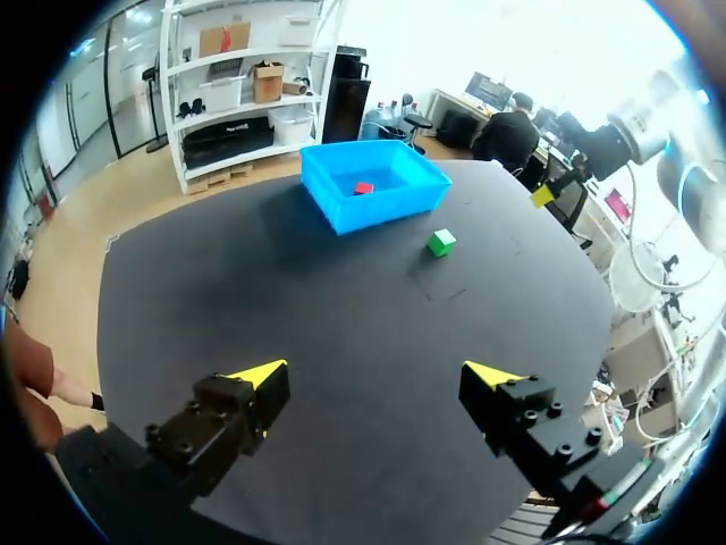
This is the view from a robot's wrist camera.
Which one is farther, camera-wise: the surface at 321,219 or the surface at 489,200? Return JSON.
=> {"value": "surface at 489,200"}
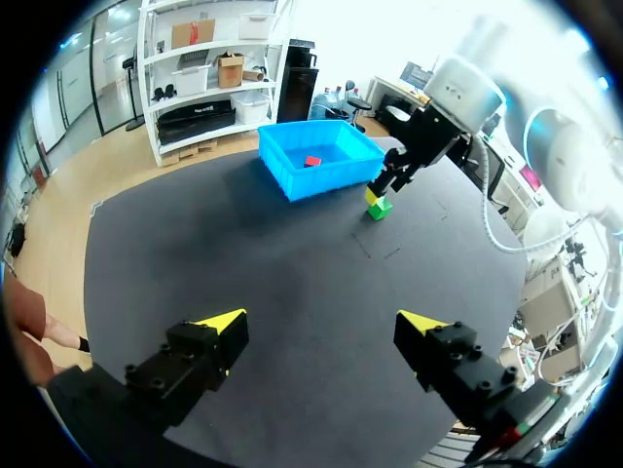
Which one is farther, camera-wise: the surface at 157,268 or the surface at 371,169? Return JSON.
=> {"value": "surface at 371,169"}
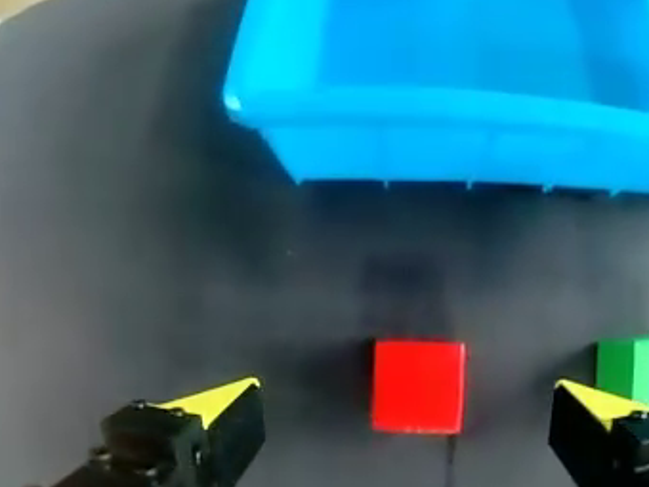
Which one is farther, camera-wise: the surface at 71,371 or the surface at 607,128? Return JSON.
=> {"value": "surface at 71,371"}
